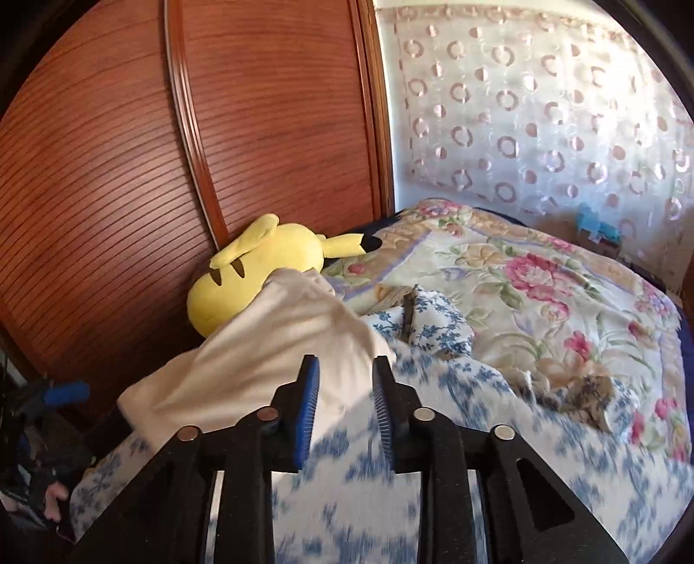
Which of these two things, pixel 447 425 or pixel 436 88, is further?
pixel 436 88

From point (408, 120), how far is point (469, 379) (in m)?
1.891

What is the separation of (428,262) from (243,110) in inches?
26.61

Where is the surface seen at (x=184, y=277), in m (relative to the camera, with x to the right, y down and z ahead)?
(-0.416, -0.049, 0.601)

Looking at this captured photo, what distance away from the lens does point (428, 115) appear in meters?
1.433

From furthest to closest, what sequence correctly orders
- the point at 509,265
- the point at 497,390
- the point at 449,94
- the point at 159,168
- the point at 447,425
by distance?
the point at 449,94, the point at 509,265, the point at 159,168, the point at 497,390, the point at 447,425

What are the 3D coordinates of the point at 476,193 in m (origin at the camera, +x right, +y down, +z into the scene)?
(0.876, -0.683, 1.550)

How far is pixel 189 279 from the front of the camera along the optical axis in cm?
61.4

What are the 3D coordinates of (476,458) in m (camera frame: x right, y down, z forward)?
(0.039, 0.049, 0.063)

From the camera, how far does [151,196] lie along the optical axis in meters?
0.462

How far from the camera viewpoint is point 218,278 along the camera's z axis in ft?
1.721

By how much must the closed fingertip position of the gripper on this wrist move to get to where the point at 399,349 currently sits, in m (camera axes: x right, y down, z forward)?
(0.048, 0.013, 0.111)

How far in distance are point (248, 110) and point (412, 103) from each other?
1423 millimetres

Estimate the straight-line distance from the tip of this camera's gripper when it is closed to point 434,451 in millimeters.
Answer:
73

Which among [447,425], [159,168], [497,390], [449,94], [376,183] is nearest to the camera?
[447,425]

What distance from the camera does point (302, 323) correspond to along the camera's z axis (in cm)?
18.9

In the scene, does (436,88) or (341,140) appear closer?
(341,140)

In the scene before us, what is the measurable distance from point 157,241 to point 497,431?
0.688 m

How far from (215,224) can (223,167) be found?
14.5 cm

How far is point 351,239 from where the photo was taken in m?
0.631

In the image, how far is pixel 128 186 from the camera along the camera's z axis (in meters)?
0.407

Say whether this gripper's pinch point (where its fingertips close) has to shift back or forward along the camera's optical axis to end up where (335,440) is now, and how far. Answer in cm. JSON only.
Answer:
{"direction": "forward", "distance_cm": 5.2}

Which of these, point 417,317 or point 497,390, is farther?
point 417,317

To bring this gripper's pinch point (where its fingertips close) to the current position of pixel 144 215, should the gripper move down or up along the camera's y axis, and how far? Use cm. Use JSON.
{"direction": "up", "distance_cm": 22.0}

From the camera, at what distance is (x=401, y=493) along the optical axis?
142 mm

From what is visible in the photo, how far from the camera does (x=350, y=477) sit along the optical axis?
157 millimetres

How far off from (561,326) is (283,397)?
0.732 metres
